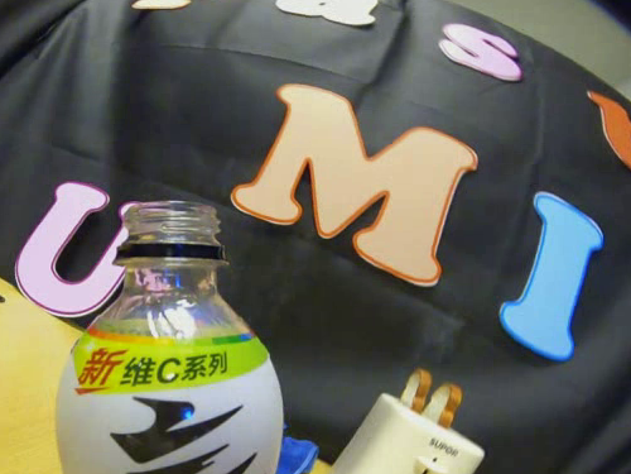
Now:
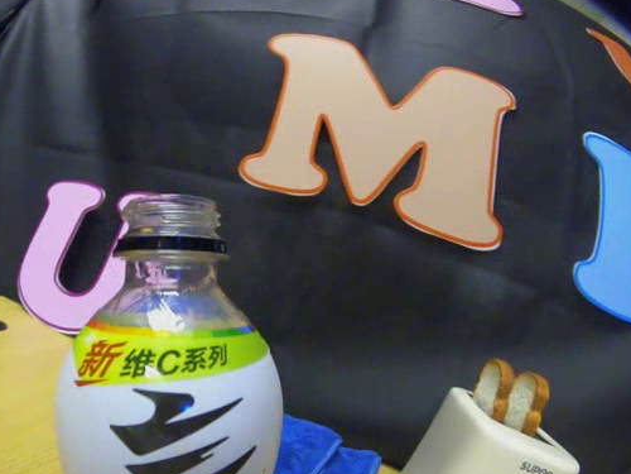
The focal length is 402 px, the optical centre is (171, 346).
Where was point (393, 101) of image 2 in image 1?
[369, 154]
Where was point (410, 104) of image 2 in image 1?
[384, 158]
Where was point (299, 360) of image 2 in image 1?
hidden
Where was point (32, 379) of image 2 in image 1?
[24, 347]
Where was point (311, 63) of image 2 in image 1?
[308, 112]
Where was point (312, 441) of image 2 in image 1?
hidden
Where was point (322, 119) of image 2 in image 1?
[307, 162]
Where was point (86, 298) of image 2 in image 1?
[80, 287]
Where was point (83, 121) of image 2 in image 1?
[101, 131]
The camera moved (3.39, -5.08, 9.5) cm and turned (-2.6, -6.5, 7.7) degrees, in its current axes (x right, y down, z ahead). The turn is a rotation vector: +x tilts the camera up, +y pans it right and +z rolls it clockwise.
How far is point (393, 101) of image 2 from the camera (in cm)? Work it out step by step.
Match in image 1: (369, 154)
Lens distortion: too large to triangulate
Estimated depth ≈ 39.8 cm
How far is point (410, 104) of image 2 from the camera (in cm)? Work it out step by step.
Match in image 1: (384, 158)
Lens distortion: too large to triangulate
Estimated depth ≈ 38.8 cm
